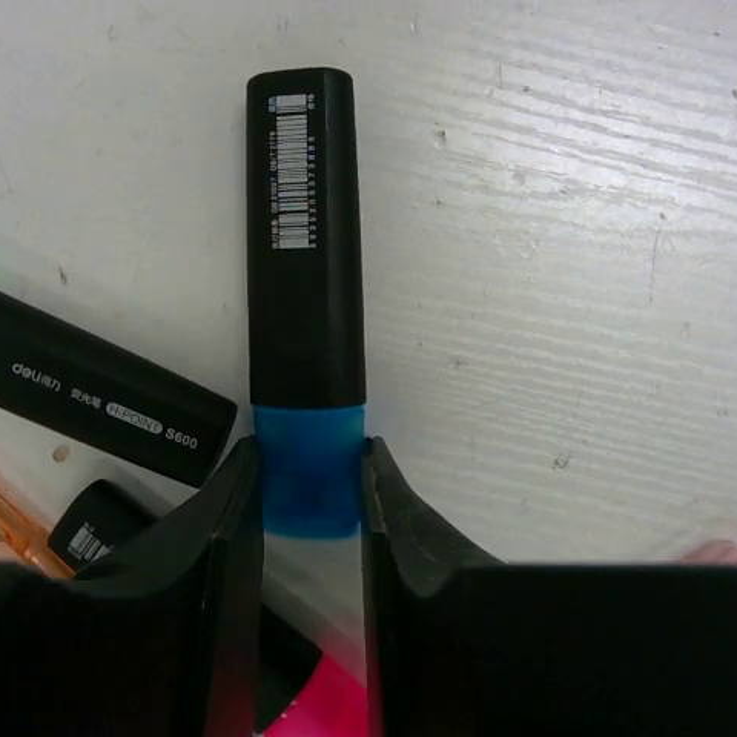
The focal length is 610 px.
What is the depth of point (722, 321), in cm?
13.5
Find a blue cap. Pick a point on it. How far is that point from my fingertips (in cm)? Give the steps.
Where the fingertips would meet: at (317, 451), depth: about 14.9 cm
Blue cap: at (310, 446), depth: about 13.3 cm
Forward = object depth - fingertip depth = 13.3 - 14.9 = -1.6 cm
Right of the fingertips: about -0.1 cm
Down from the fingertips: about -0.3 cm
Total distance = sqrt(forward^2 + right^2 + down^2) = sqrt((-1.6)^2 + (-0.1)^2 + (-0.3)^2) = 1.6 cm
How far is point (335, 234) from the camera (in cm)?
12.9
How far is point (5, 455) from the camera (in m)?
0.161
